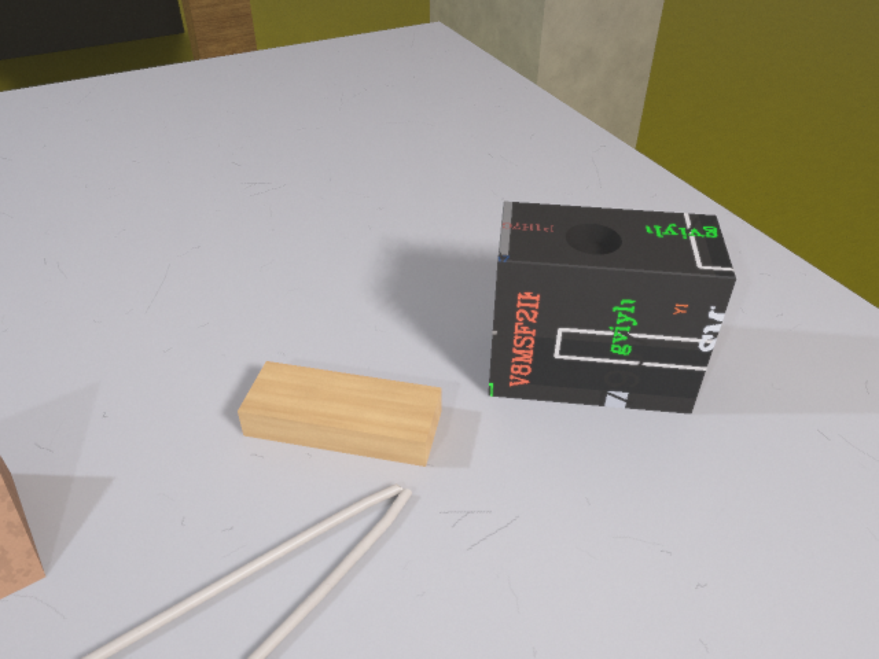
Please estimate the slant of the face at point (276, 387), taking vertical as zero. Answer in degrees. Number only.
90

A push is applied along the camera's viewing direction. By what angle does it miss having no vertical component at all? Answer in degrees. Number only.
40

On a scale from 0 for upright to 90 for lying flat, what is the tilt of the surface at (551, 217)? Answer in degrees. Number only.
90

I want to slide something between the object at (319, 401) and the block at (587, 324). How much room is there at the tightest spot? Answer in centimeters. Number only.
2.1

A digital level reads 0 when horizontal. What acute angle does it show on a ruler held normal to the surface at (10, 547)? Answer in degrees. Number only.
52

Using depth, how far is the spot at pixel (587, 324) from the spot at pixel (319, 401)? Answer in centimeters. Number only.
10.2

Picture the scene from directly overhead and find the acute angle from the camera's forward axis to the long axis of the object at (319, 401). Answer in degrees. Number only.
79

